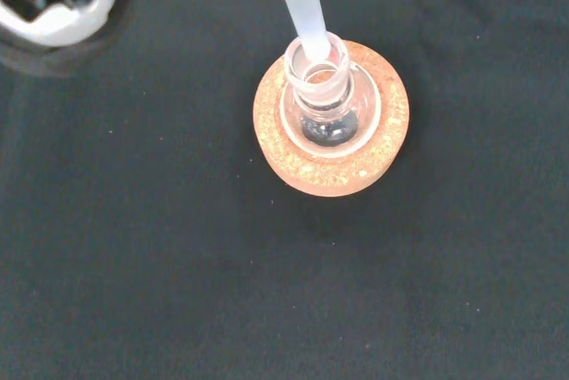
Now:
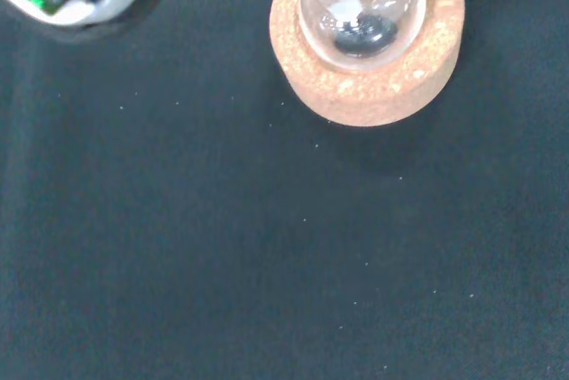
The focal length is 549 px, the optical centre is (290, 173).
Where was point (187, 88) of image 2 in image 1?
[172, 127]
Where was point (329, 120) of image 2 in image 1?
[287, 183]
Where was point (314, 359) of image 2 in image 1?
[239, 375]
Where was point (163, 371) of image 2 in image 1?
[114, 364]
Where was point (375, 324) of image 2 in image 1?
[291, 355]
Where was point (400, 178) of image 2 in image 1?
[333, 243]
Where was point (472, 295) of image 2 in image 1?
[367, 346]
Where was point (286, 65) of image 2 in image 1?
[262, 140]
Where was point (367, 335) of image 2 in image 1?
[283, 363]
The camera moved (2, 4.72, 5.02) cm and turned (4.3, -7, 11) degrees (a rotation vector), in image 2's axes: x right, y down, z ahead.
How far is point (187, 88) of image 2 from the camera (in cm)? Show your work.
Same point in image 1: (172, 127)
Lens distortion: small
Corrected for the turn = (172, 127) rotated by (-4.3, 7, -11) degrees = (238, 185)
Disparity in y = 185 - 88 = 97 px
Pixels from centre = 185 - 173 = 12 px
Depth = (focal length × move down - pixels from centre × move ahead) / disparity = (549 × 4.72 - 12 × 5.02) / 97 = (2591.28 - 60.24) / 97 = 2531.04 / 97 = 26.1 cm
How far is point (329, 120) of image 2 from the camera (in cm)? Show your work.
Same point in image 1: (287, 183)
Lens distortion: small
Corrected for the turn = (287, 183) rotated by (-4.3, 7, -11) degrees = (360, 218)
Disparity in y = 218 - 120 = 98 px
Pixels from centre = 218 - 173 = 45 px
Depth = (focal length × move down - pixels from centre × move ahead) / disparity = (549 × 4.72 - 45 × 5.02) / 98 = (2591.28 - 225.9) / 98 = 2365.38 / 98 = 24.1 cm
